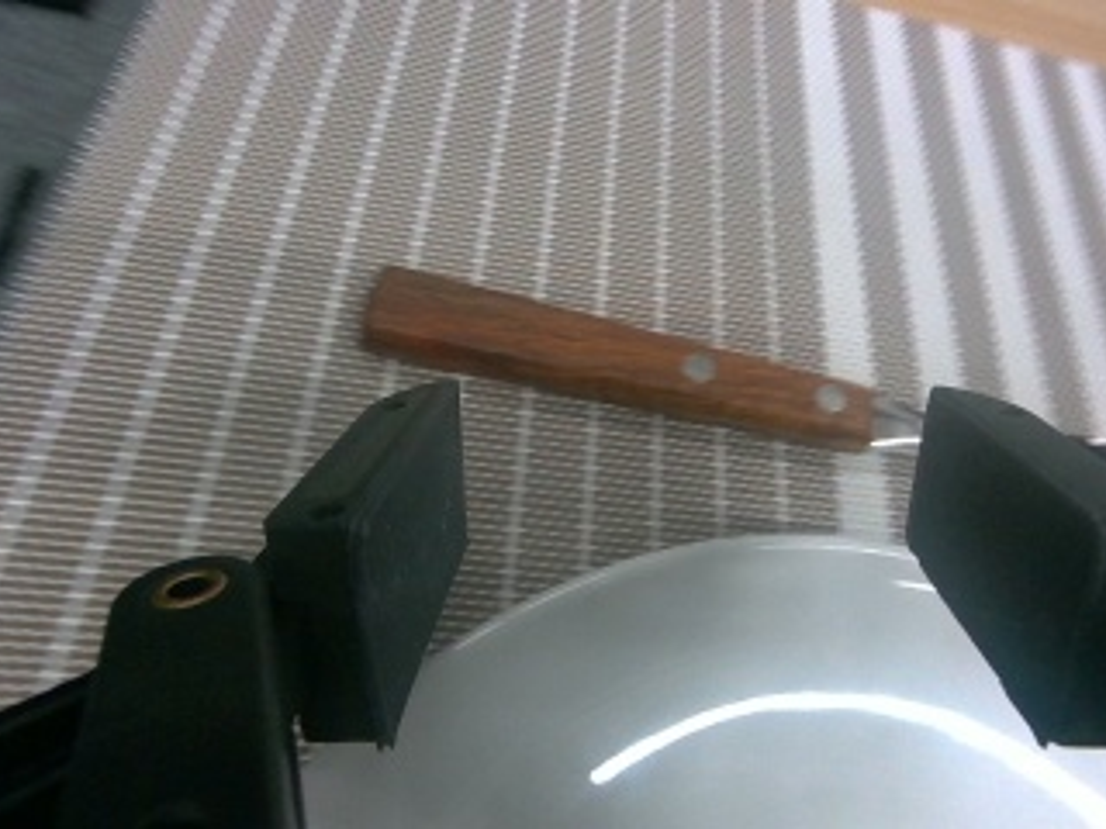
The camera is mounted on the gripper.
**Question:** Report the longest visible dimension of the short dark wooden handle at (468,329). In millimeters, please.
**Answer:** Approx. 97 mm.

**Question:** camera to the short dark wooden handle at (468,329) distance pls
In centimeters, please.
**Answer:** Approx. 13.5 cm.

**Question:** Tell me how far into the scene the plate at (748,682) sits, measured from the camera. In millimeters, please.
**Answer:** Approx. 122 mm.

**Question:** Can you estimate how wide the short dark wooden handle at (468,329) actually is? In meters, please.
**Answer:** Approx. 0.015 m.

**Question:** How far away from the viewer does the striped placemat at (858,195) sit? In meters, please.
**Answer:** Approx. 0.187 m.

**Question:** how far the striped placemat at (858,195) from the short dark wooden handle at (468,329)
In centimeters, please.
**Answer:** Approx. 10.8 cm.

